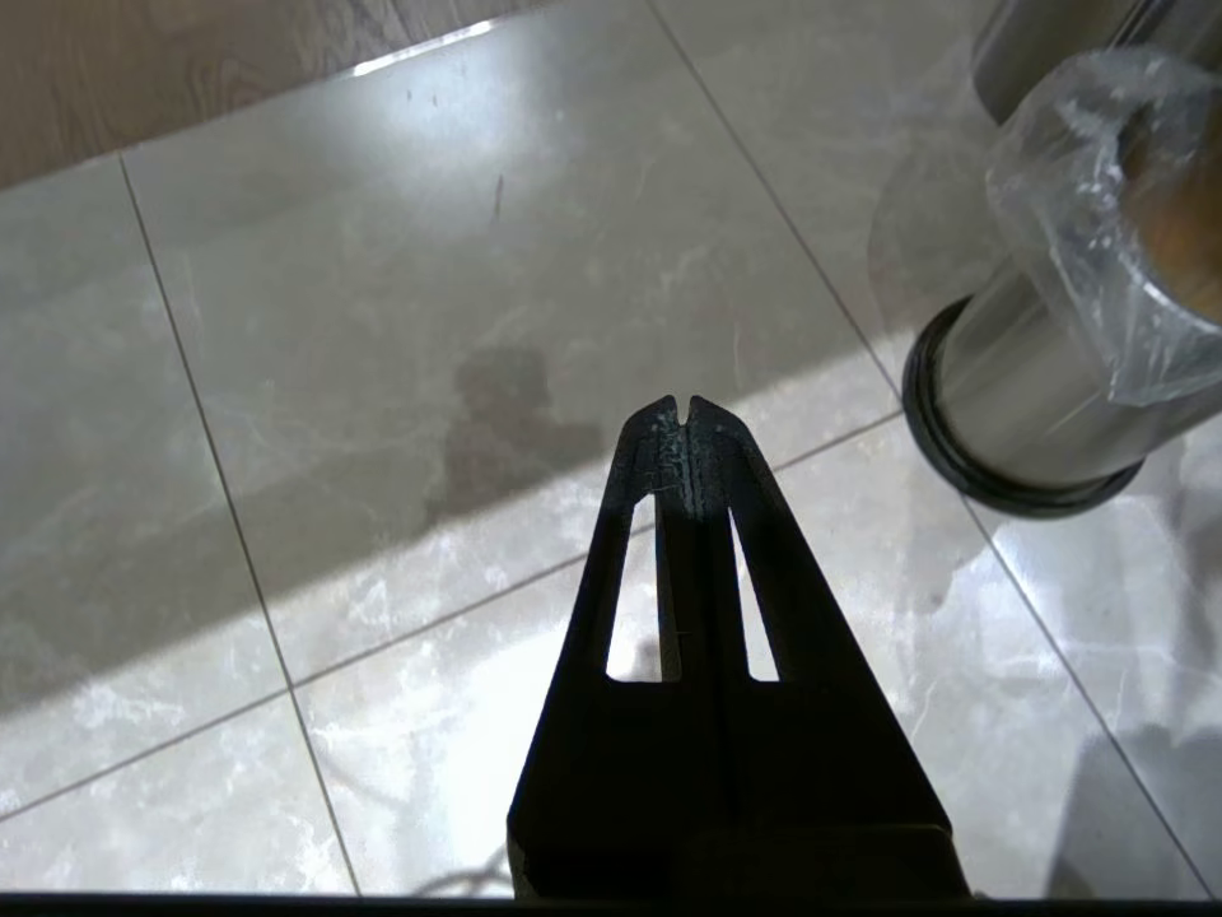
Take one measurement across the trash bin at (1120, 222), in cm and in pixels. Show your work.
Actual size ≈ 25.8 cm
Opposite edges: (1056, 72), (1205, 419)
Apparent size = √((1205 - 1056)² + (419 - 72)²) = 378 px
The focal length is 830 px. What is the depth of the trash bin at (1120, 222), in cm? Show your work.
Distance = focal length × actual size / apparent size = 830 × 25.8 / 378 = 56.7 cm
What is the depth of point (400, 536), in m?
0.737
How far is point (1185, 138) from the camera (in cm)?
53.3
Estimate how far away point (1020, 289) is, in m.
0.625
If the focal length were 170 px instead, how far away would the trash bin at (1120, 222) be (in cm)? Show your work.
Distance = focal length × actual size / apparent size = 170 × 25.8 / 378 = 11.6 cm
